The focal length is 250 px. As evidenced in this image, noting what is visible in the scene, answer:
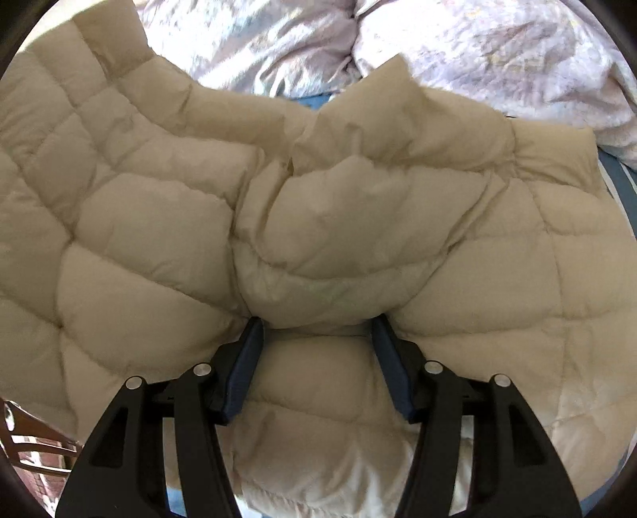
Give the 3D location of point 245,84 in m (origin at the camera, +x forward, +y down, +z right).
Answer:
(0.270, -0.243, -0.102)

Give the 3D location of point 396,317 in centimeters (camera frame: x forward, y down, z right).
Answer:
(10.5, 2.6, 3.5)

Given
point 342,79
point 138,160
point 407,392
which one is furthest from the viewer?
point 342,79

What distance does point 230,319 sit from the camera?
107 mm

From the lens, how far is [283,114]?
10.0 cm

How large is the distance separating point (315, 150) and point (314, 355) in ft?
0.291

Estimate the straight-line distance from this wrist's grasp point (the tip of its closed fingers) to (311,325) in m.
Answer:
0.019

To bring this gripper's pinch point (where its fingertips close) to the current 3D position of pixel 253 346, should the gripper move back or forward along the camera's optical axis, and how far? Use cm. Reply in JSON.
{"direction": "back", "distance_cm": 3.1}

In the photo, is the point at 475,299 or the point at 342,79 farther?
the point at 342,79

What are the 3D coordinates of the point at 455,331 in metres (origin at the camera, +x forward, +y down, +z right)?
(0.090, 0.031, 0.058)

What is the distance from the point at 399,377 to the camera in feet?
0.245

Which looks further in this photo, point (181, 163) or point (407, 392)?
point (181, 163)

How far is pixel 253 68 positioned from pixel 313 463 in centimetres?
38.6

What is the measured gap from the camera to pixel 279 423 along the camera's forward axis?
0.273 feet

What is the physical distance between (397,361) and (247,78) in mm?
360

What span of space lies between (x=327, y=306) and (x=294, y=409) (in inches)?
1.85

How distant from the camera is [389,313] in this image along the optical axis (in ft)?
0.353

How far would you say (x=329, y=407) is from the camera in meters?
0.088

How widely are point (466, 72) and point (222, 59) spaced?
0.327 meters

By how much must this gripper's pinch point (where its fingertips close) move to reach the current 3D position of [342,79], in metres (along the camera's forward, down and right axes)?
(0.130, -0.272, 0.030)

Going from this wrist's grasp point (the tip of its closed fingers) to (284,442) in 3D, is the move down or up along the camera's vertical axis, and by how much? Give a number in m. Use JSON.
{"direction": "down", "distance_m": 0.035}

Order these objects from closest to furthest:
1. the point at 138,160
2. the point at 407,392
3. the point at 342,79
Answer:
the point at 407,392 → the point at 138,160 → the point at 342,79

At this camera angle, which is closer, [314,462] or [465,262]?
[314,462]

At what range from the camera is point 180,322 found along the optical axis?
8.5cm

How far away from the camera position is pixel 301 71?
0.817 feet

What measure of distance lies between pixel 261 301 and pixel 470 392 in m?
0.090

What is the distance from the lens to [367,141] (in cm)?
8.5
